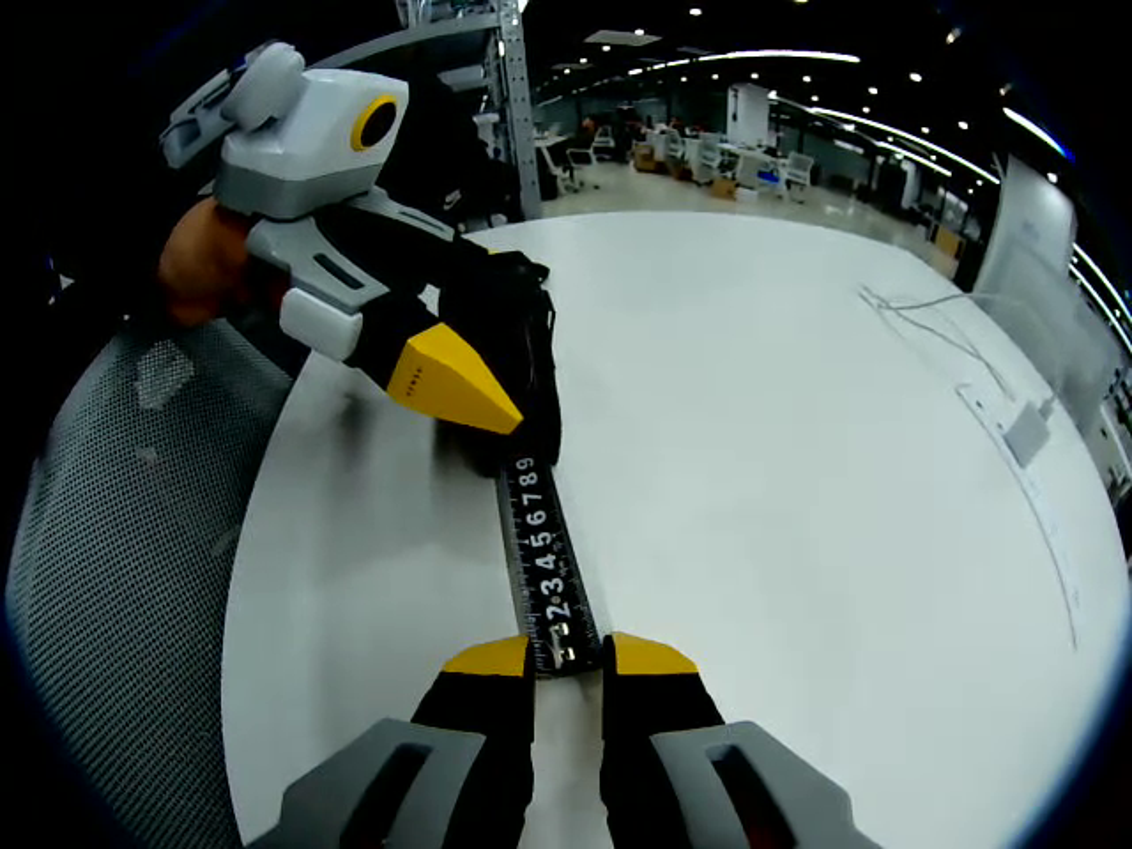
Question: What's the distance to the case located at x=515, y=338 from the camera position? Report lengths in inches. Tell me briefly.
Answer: The camera sees the case located at x=515, y=338 at a depth of 5.8 in.

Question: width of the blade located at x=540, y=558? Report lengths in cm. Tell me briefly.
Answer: The blade located at x=540, y=558 has a width of 2.3 cm.

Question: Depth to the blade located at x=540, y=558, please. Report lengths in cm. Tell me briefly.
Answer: The blade located at x=540, y=558 sits 12.4 cm from the camera.

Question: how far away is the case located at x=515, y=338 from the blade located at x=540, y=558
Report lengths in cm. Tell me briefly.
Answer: The blade located at x=540, y=558 and the case located at x=515, y=338 are 8.7 cm apart.

